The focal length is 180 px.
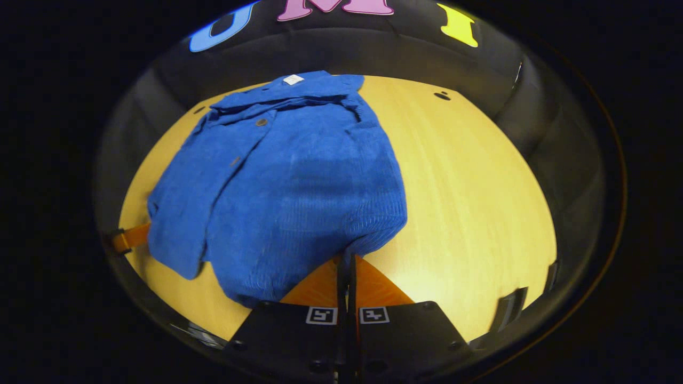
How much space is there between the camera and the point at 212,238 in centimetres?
15.2

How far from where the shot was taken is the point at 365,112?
0.275 meters

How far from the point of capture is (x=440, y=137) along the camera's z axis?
0.271 meters

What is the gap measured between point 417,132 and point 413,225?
0.207m

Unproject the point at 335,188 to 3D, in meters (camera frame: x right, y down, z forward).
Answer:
(-0.008, -0.011, 0.192)

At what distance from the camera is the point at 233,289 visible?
12.5 cm

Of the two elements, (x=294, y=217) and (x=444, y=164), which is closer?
(x=294, y=217)

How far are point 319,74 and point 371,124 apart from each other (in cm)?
37.8

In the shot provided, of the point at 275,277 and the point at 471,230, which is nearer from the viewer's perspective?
the point at 275,277

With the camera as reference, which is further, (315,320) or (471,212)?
(471,212)

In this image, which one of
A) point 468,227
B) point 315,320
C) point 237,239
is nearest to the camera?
point 315,320

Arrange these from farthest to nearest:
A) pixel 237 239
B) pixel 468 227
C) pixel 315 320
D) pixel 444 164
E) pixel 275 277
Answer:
pixel 444 164 > pixel 468 227 > pixel 237 239 > pixel 275 277 > pixel 315 320

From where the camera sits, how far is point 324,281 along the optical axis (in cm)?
10.2

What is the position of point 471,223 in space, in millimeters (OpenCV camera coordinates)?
(176, 42, 180)

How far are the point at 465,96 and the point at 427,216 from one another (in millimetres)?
714

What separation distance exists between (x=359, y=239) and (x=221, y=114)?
46.0cm

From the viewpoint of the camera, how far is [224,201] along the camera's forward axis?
0.600 feet

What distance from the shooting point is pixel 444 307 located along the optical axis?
125 mm

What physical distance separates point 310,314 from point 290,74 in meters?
0.726

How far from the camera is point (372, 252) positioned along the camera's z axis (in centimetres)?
15.7

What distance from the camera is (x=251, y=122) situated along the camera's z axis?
11.14 inches

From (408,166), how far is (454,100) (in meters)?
0.454

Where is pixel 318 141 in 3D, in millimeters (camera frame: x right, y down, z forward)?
(-37, -92, 239)
